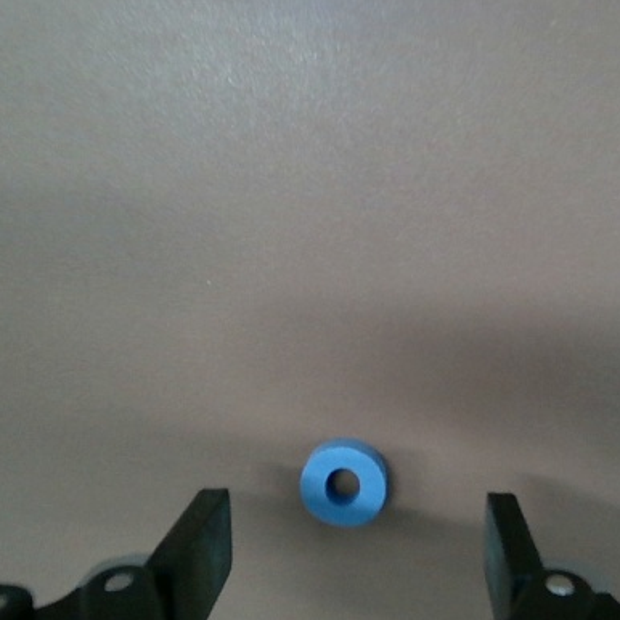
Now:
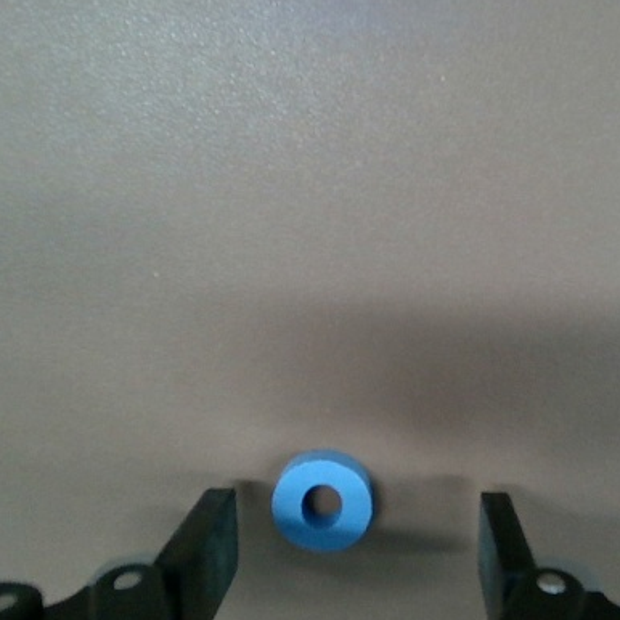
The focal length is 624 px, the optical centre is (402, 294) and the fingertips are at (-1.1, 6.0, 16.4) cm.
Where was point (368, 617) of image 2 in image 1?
[382, 585]
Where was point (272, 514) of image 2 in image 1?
[299, 492]
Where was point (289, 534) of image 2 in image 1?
[314, 509]
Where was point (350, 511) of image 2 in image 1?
[367, 492]
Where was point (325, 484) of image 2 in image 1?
[345, 468]
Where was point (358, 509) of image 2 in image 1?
[374, 491]
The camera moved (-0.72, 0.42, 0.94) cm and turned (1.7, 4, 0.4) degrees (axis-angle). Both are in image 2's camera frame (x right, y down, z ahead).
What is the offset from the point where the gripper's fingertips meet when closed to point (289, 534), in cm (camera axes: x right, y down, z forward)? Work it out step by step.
Same point in image 1: (314, 509)
Lens distortion: small
Without the rotation = (314, 509) rotated by (-1.7, -4, -0.4) degrees = (269, 534)
Disparity in x = 269 − 289 = -20 px
Pixels from centre = 269 − 402 = -133 px
Depth = (focal length × move right − pixels from centre × move ahead) ÷ disparity = (624 × (-0.72) − (-133) × 0.94) ÷ (-20) = (-449.28 − (-125.02)) ÷ (-20) = -324.26 ÷ (-20) = 16.2 cm
Right of the camera = (x − centre x) × depth ÷ focal length = (289 − 402) × 16.2 ÷ 624 = -2.9 cm
Down from the camera = (y − centre y) × depth ÷ focal length = (534 − 294) × 16.2 ÷ 624 = 6.2 cm
From the fingertips = (right, down, depth) − fingertips = (-2.9, 6.2, 16.2) − (-1.1, 6.0, 16.4) = (-1.8, 0.2, -0.2) cm
Would the fingertips close on that exact spot? yes
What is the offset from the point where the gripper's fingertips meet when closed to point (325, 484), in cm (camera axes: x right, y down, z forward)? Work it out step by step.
Same point in image 1: (345, 468)
Lens distortion: small
Without the rotation = (345, 468) rotated by (-1.7, -4, -0.4) degrees = (301, 490)
Disparity in x = 301 − 325 = -24 px
Pixels from centre = 301 − 402 = -101 px
Depth = (focal length × move right − pixels from centre × move ahead) ÷ disparity = (624 × (-0.72) − (-101) × 0.94) ÷ (-24) = (-449.28 − (-94.94)) ÷ (-24) = -354.34 ÷ (-24) = 14.8 cm
Right of the camera = (x − centre x) × depth ÷ focal length = (325 − 402) × 14.8 ÷ 624 = -1.8 cm
Down from the camera = (y − centre y) × depth ÷ focal length = (484 − 294) × 14.8 ÷ 624 = 4.5 cm
From the fingertips = (right, down, depth) − fingertips = (-1.8, 4.5, 14.8) − (-1.1, 6.0, 16.4) = (-0.7, -1.5, -1.6) cm
Would the fingertips close on that exact spot? maybe
